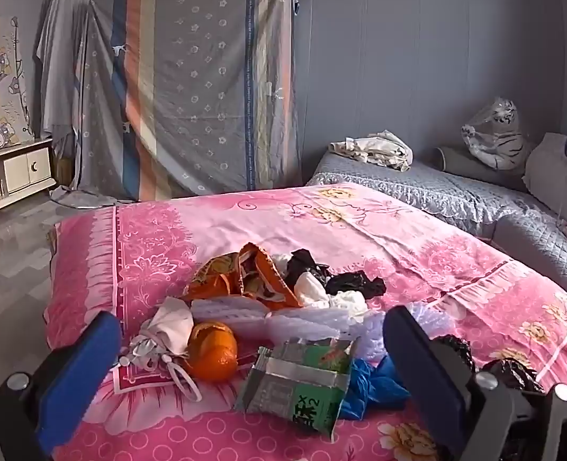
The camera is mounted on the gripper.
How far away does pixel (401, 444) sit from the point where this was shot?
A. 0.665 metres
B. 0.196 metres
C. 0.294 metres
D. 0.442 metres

B

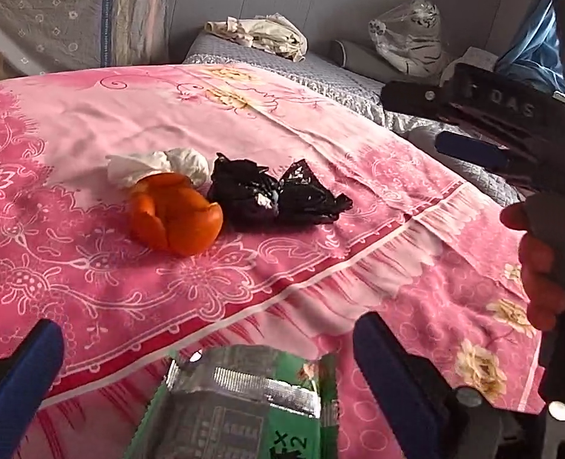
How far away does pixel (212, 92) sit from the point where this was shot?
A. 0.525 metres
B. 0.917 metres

A

